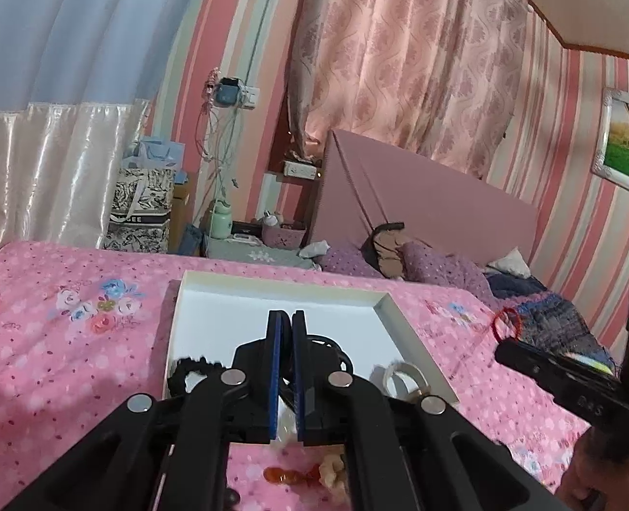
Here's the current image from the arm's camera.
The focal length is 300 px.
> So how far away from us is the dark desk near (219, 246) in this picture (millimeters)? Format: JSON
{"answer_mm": null}
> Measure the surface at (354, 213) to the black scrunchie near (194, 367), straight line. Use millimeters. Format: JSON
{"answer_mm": 1144}
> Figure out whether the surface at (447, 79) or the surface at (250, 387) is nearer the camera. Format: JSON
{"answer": "surface at (250, 387)"}
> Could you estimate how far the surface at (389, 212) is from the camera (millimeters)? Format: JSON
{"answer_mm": 1389}
